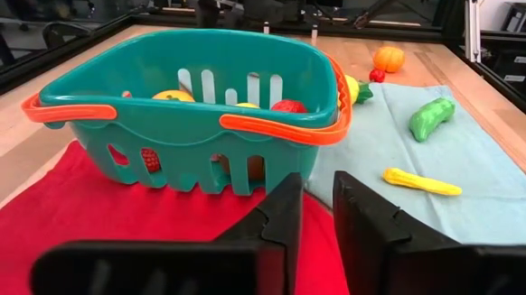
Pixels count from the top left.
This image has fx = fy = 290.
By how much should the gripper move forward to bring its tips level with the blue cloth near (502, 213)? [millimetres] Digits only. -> 120
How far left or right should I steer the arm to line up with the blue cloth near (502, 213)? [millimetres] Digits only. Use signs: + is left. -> -175
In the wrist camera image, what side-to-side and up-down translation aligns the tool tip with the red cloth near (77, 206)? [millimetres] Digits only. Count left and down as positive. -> 188, 81
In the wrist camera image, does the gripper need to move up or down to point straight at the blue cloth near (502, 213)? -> down
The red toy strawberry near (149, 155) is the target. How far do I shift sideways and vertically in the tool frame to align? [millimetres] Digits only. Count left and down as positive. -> 121, 36
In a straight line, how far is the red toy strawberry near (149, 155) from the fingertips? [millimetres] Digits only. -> 167
